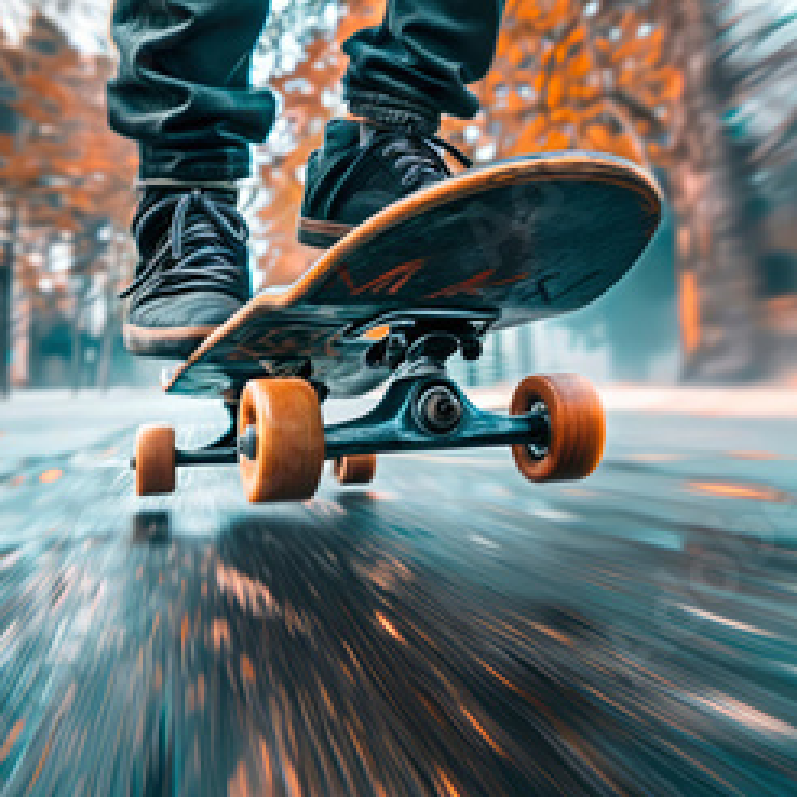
Relative to the camera, the jeans cuff at (x=192, y=170) sits at a depth of 32.3 inches.
The estimated depth of point (x=157, y=150) from the camera is 32.5 inches.
The distance from the camera to the black sneaker at (x=367, y=176) is 31.1 inches.
Measured from the camera, point (x=212, y=4) is 31.3 inches away.
distance from the black sneaker at (x=367, y=176) to the jeans cuff at (x=192, y=170) is roughly 6.5 inches
